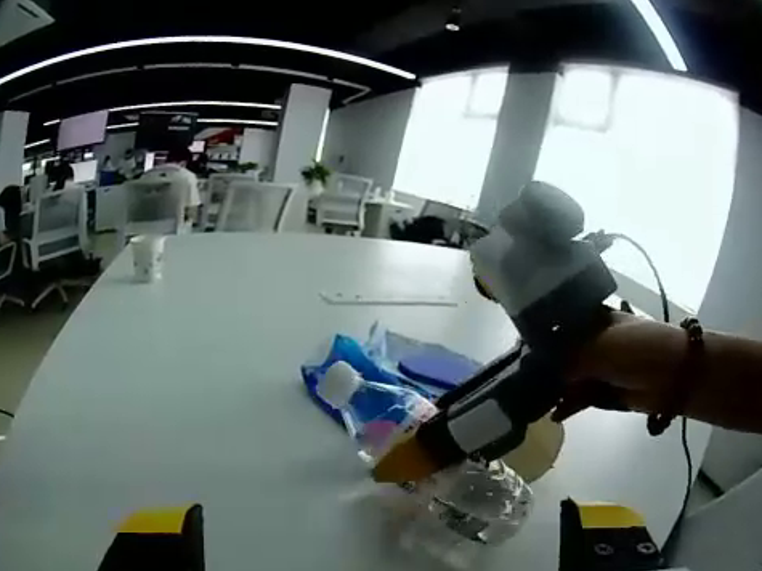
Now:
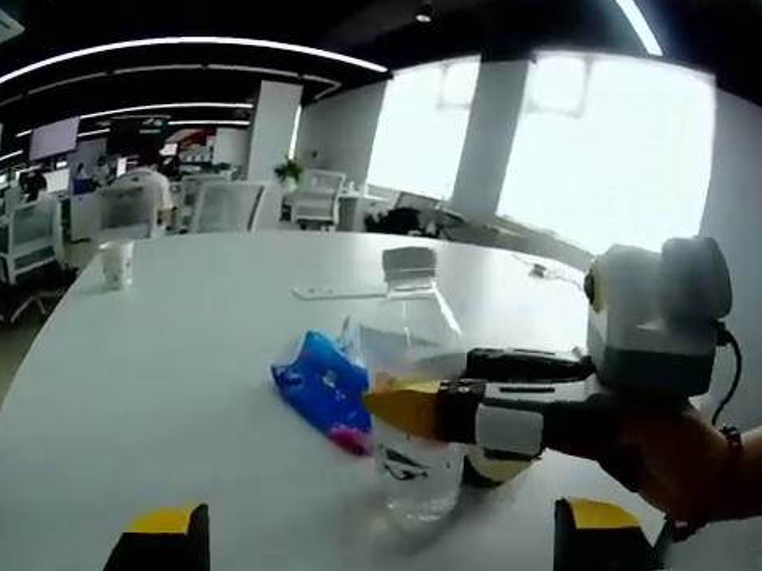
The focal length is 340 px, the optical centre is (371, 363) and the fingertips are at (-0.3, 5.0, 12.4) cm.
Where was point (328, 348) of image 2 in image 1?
[356, 352]
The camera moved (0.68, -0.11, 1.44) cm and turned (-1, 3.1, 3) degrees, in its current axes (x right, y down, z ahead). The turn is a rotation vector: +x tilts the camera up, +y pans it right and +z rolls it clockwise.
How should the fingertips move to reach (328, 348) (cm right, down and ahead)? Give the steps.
Match in image 1: (356, 352)
Lens distortion: small
Without the rotation = (356, 352) rotated by (1, -3.1, -3) degrees = (337, 347)
Disparity in x = 337 - 328 = 9 px, too small to triangulate
Depth ≈ 33.7 cm
Right of the camera = (x - centre x) * depth / focal length = (328 - 371) * 33.7 / 340 = -4.3 cm
Down from the camera = (y - centre y) * depth / focal length = (348 - 363) * 33.7 / 340 = -1.5 cm
Offset = (right, down, depth) - fingertips = (-4.3, -1.5, 33.7) - (-0.3, 5.0, 12.4) = (-4.0, -6.5, 21.3) cm
Between the fingers? no
